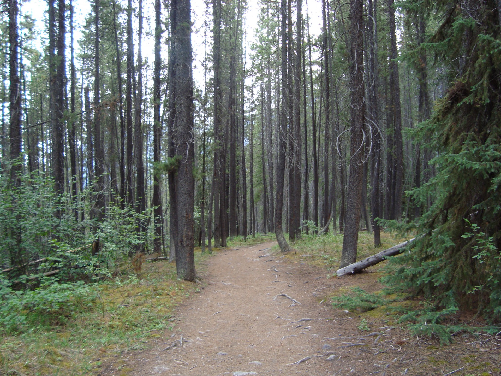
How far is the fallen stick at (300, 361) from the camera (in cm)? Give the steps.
Edge pixels: (288, 365), (309, 356)
Real size ~ 33.6 cm
Size in the image = sqrt((309 - 288)**2 + (365 - 356)**2) = 23 px
Focal length ~ 300 px
Distance = focal length * real size / size in the image = 300 * 33.6 / 23 = 438.3 cm
